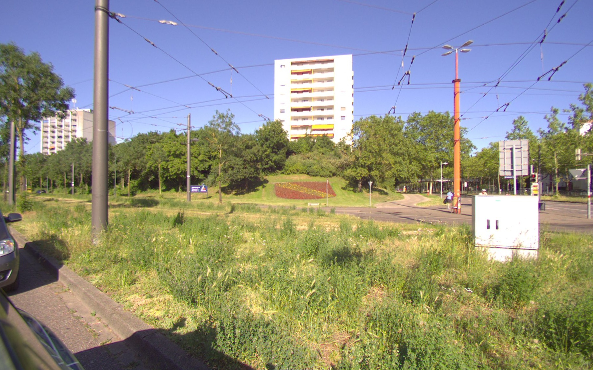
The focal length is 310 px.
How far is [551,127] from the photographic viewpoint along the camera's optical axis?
43787mm

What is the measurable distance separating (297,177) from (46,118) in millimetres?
40473

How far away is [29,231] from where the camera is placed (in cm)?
925

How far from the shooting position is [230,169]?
4377 centimetres

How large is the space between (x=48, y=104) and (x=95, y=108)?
1116 cm

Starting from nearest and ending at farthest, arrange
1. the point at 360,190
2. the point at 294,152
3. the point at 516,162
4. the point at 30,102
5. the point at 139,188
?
the point at 30,102 → the point at 516,162 → the point at 360,190 → the point at 294,152 → the point at 139,188

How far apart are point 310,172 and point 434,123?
3417cm

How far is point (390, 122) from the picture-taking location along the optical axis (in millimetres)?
72788

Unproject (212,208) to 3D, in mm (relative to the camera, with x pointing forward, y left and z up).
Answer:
(21124, 5460, -1658)

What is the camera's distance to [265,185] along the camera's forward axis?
165 ft

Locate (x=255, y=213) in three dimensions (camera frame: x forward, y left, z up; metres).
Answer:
(19.02, 2.25, -1.76)

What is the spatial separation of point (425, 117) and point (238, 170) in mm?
53608

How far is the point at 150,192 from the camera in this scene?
63.2 metres

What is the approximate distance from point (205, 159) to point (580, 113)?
53.0 m

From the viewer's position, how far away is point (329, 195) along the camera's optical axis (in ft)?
146

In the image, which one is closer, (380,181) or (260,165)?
(380,181)

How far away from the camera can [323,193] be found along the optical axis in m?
45.9

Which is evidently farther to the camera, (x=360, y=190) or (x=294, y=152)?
(x=294, y=152)

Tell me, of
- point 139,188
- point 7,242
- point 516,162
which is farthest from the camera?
point 139,188

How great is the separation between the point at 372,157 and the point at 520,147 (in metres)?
19.6

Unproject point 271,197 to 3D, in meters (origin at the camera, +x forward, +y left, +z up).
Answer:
(45.11, 3.07, -1.87)

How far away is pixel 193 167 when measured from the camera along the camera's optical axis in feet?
176

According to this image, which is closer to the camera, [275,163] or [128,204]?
[128,204]
